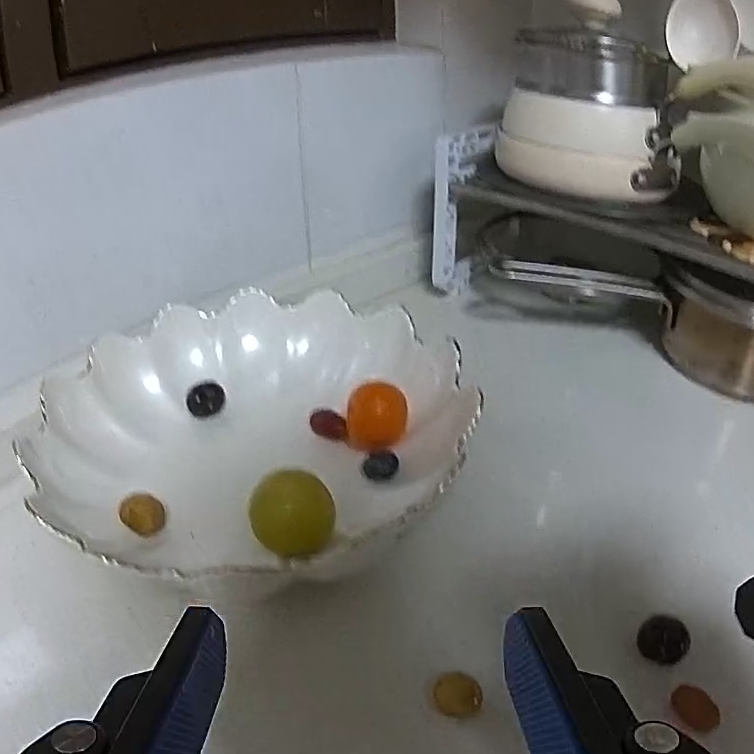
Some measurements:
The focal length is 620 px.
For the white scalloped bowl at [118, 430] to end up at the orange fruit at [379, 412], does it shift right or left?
right
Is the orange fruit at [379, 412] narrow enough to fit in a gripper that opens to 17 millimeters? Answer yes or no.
no
